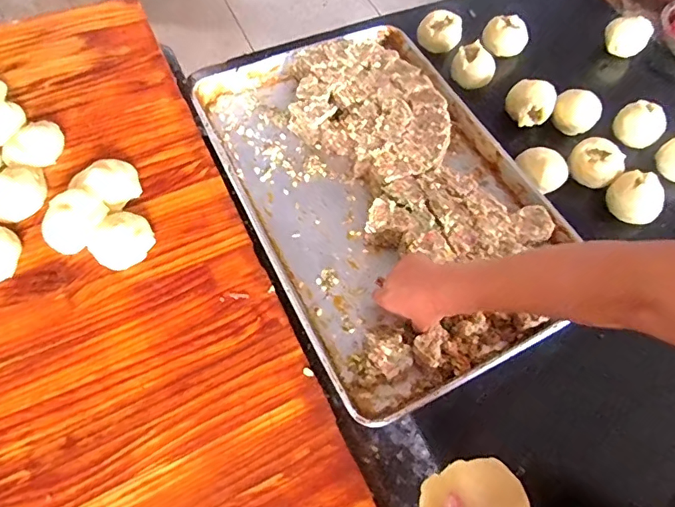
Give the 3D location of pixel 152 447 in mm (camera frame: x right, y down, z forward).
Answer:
(-203, 211, 545)

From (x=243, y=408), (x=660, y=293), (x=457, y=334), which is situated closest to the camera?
(x=660, y=293)

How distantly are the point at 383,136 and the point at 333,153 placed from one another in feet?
0.307

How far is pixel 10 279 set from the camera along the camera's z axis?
24.48 inches

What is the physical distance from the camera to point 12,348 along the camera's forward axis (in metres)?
0.583

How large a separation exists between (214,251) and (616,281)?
1.550ft

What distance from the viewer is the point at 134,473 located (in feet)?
1.750

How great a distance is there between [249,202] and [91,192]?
211mm

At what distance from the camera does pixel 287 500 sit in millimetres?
525

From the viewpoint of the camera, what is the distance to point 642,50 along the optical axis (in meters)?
0.943

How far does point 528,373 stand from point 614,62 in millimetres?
686

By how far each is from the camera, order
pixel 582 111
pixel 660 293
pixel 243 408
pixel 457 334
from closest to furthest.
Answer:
pixel 660 293, pixel 243 408, pixel 457 334, pixel 582 111

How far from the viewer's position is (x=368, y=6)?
2.160 m

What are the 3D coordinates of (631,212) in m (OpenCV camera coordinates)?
(0.459, -0.065, 0.754)

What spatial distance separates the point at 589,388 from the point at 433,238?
0.926 ft

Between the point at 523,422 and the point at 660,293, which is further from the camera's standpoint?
the point at 523,422

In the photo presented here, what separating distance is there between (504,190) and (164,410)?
1.904 ft

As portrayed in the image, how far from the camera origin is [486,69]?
33.33 inches

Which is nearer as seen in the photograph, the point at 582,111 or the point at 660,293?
the point at 660,293

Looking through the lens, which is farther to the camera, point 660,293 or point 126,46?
point 126,46

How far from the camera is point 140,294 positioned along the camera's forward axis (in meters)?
0.625

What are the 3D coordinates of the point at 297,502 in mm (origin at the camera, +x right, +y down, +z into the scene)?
(-42, 260, 525)

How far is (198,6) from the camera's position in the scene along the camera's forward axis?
6.369 ft
